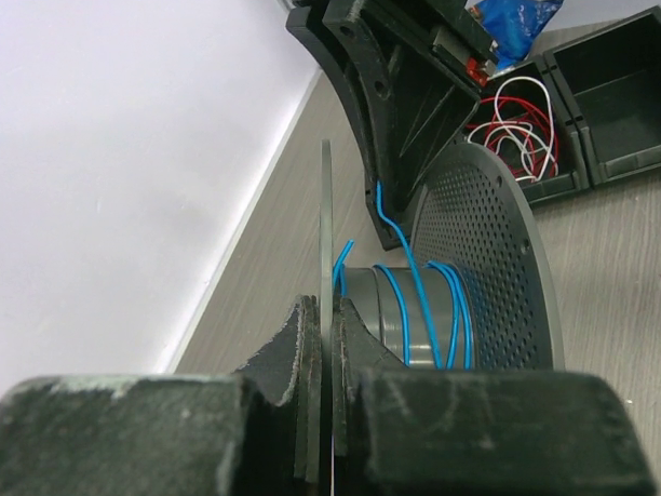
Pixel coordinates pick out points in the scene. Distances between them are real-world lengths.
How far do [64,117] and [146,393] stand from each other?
62.7 cm

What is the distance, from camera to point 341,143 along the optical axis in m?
0.732

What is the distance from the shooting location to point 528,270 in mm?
133

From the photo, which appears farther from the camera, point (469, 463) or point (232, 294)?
point (232, 294)

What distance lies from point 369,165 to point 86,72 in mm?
487

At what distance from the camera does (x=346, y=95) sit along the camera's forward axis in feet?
0.781

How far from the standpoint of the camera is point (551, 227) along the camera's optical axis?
1.570 feet

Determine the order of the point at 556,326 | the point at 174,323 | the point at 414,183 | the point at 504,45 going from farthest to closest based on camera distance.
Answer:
the point at 174,323 → the point at 504,45 → the point at 414,183 → the point at 556,326

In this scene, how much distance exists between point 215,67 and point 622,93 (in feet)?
1.959

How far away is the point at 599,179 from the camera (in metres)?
0.441

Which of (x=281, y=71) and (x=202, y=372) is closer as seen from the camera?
(x=202, y=372)

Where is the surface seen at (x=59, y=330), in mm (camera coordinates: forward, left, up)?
(558, 358, -109)

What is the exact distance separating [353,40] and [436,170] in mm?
74

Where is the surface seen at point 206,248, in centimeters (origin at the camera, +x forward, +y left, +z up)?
(73.3, 21.3, 0.0)

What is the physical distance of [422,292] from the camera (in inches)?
7.17

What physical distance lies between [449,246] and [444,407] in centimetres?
17.4

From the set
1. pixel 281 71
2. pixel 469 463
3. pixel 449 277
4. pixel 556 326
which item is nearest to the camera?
pixel 469 463

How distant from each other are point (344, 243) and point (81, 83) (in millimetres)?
407

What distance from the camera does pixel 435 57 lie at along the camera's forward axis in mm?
212

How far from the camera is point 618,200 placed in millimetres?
457

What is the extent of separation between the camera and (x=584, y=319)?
416 millimetres

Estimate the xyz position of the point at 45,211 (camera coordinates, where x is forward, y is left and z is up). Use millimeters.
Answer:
(533, 358, 46)

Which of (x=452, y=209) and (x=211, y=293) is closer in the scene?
(x=452, y=209)
